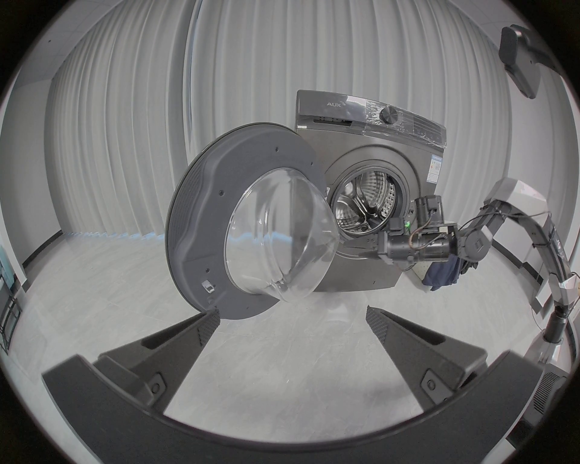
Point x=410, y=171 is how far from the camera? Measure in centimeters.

47.4 cm

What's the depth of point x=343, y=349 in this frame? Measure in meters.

0.512 m

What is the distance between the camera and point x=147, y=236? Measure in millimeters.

1175 mm

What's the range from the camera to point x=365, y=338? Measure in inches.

21.5 in

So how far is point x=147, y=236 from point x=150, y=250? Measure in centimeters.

30.7 cm

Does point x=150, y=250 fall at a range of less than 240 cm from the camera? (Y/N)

Y

